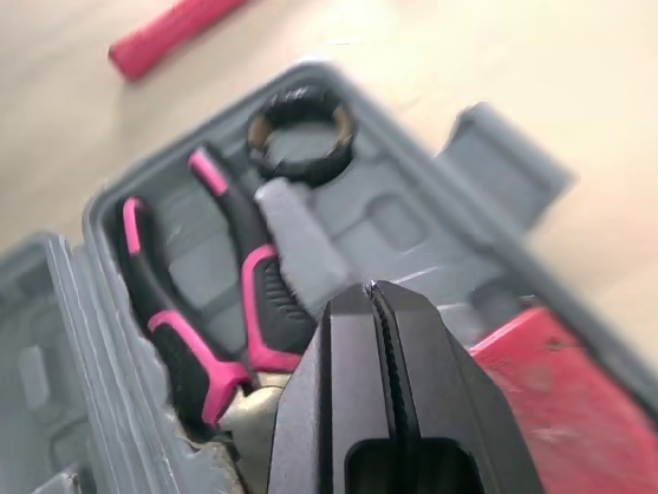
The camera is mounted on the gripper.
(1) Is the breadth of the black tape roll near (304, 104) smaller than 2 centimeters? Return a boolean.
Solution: False
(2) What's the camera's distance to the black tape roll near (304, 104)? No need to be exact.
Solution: 20 centimeters
